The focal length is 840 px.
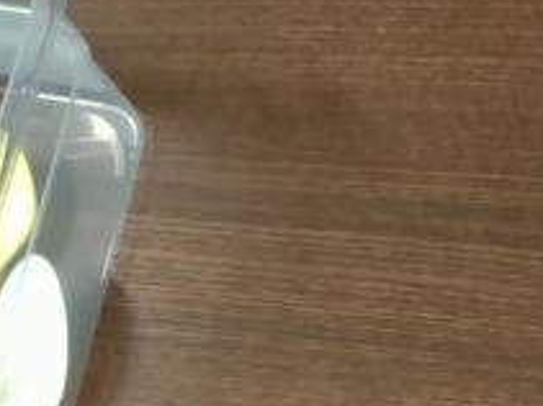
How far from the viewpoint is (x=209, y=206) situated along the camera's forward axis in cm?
30.4

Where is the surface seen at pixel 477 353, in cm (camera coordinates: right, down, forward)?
(6.8, 4.9, 27.0)

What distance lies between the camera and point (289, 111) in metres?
0.309

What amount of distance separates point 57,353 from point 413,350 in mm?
117

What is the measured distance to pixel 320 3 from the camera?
31.9 centimetres

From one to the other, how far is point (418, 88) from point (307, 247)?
7.1 centimetres

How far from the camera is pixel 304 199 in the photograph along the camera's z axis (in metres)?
0.298

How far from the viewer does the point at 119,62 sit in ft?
1.082

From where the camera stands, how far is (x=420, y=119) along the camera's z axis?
29.7cm

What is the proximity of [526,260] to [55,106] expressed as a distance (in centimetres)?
17.8

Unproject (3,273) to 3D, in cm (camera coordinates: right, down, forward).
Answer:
(-9.3, 2.5, 29.7)

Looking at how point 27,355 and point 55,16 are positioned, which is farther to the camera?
point 27,355

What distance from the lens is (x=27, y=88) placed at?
232 millimetres

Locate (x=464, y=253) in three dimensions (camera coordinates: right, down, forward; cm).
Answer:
(6.6, 1.7, 28.0)

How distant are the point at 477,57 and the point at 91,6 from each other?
0.509 ft

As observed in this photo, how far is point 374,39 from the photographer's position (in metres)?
0.310

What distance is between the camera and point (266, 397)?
0.921ft

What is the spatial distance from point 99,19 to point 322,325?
0.505 feet

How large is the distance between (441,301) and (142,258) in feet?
0.352
